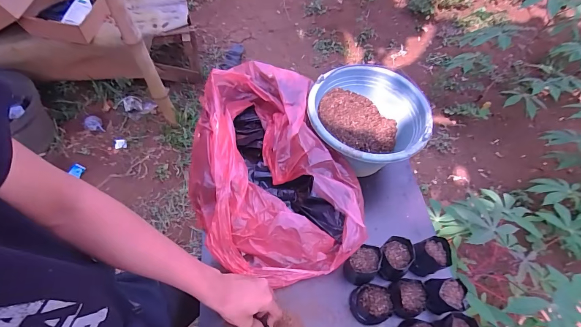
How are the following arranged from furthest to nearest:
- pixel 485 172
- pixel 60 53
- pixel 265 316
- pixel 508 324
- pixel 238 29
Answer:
pixel 238 29
pixel 485 172
pixel 60 53
pixel 508 324
pixel 265 316

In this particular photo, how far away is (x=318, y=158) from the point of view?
61.4 cm

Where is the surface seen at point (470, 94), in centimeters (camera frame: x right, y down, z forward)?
(112.1, -42.8, 199.7)

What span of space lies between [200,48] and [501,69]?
1939mm

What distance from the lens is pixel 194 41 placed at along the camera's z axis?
160.5 centimetres

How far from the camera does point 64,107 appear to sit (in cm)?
161.1

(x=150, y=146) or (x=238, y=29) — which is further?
(x=238, y=29)

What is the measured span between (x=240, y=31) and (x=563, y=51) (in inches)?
82.91

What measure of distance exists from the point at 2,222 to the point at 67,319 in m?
0.105

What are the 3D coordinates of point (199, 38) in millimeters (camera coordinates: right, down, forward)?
(-594, -815, 2090)

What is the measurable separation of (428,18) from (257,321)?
2.648 meters

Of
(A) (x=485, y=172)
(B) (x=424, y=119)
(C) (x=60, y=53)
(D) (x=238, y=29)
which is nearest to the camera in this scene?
(B) (x=424, y=119)

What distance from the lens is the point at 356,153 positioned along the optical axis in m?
0.613

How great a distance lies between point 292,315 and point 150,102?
4.930 ft

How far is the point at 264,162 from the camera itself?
69.6 centimetres

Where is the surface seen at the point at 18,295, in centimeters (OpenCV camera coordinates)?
(-19.8, 9.6, 23.3)

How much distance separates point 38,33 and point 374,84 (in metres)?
1.414

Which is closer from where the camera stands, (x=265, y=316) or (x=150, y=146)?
(x=265, y=316)

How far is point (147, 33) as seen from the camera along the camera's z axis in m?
1.471

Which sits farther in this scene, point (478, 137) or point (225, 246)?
point (478, 137)

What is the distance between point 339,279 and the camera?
25.29 inches

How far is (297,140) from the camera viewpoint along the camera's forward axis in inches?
24.61

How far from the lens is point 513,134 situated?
1895 millimetres
